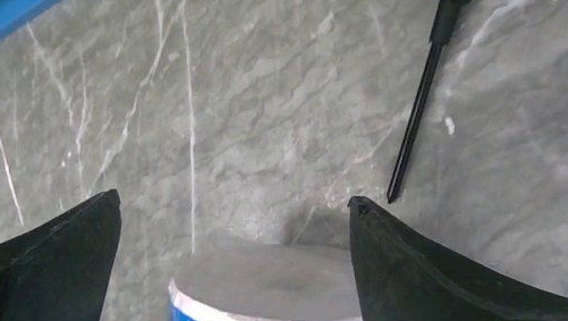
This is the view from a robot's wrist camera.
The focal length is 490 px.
Prompt: distance from camera to the spot at 509,255, in centimeters? Roughly is fine. Answer in JSON.
Response: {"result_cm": 23}

Prompt: As seen in the photo, which lies farther from the camera: the spot at 278,165 or the spot at 99,15? Answer in JSON.
Response: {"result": "spot at 99,15"}

Prompt: What distance separates the spot at 341,184 from the camera, in centimeters? Roughly is fine. Answer in JSON.
Response: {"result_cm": 27}

Prompt: Who's farther from the camera here, the spot at 342,19 or the spot at 37,289? Answer in JSON.
Response: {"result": "spot at 342,19"}

Prompt: what depth is the spot at 547,253 at
Answer in centimeters. Roughly is fine. Answer in JSON.
Response: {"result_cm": 23}

Prompt: If you measured straight from the spot at 341,184 to the spot at 509,255 with a ruler, what would you get, in centimeters? Roughly is fine. Answer in JSON.
Response: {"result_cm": 9}

